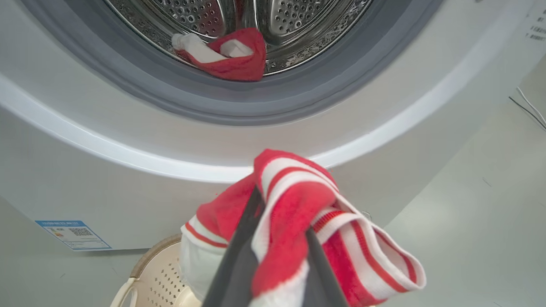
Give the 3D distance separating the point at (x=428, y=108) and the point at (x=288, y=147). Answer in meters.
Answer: 0.154
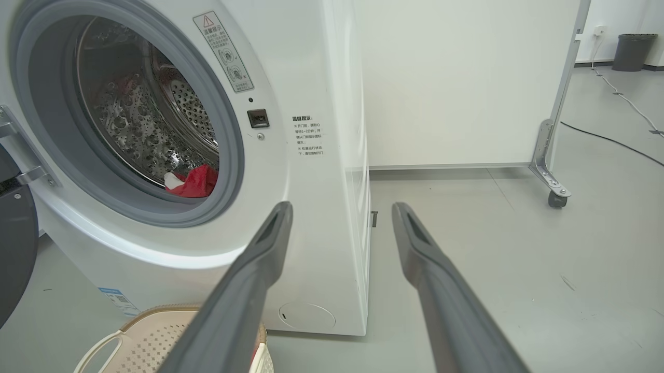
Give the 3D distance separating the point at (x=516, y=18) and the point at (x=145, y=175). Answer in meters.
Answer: 0.937
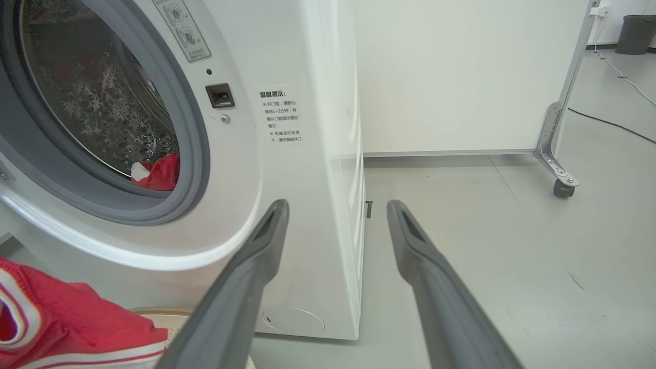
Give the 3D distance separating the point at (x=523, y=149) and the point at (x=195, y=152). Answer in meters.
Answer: 0.954
